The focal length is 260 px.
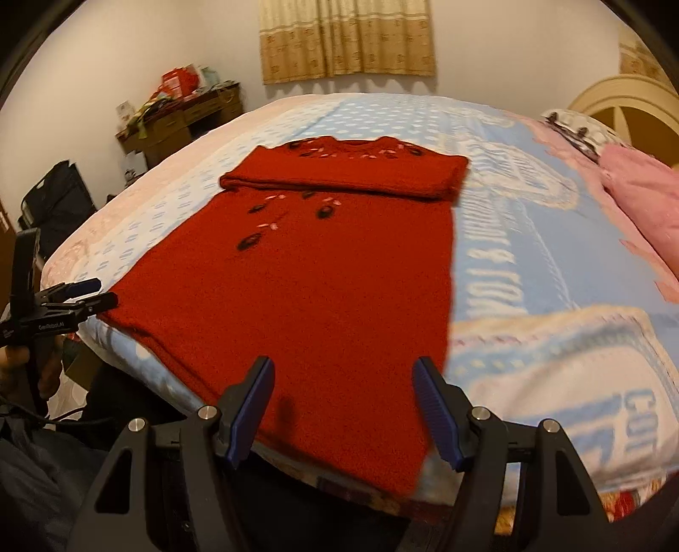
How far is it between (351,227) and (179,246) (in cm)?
21.1

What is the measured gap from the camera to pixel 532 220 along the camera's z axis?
26.4 cm

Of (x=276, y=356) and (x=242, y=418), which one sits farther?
(x=276, y=356)

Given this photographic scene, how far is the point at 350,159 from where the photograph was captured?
38.8 cm

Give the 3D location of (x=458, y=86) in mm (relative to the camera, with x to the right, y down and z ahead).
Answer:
(939, -1654, 1443)

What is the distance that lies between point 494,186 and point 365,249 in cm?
28.5

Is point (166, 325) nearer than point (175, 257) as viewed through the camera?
Yes

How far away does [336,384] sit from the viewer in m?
0.134

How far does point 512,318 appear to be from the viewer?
0.505 feet

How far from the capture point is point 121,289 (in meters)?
0.225

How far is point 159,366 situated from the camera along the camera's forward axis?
164 mm

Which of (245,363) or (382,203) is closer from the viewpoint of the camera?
(245,363)

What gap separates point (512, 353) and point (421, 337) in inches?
2.35

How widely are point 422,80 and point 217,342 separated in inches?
91.64

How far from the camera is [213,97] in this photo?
5.246ft

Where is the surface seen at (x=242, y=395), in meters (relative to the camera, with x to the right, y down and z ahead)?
(-0.035, 0.036, 0.083)

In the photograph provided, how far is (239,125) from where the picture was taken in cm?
82.0

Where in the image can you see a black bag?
[59, 204]
